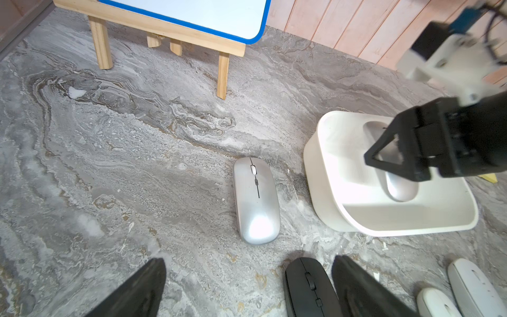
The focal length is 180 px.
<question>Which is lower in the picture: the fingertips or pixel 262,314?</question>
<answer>Pixel 262,314.</answer>
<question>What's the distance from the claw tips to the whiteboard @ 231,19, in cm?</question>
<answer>Around 25.5 centimeters.</answer>
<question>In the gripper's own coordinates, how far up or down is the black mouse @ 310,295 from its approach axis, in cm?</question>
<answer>Down by 11.9 centimeters.</answer>
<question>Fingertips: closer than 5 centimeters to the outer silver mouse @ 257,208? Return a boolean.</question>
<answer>False</answer>
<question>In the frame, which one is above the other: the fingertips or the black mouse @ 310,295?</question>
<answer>The fingertips.</answer>
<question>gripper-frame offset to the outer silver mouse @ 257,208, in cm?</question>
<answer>Right by 1.0 centimeters, then down by 5.7 centimeters, then forward by 10.7 centimeters.</answer>
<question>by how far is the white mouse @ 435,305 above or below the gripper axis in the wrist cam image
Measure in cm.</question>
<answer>Down by 17.2 centimeters.</answer>
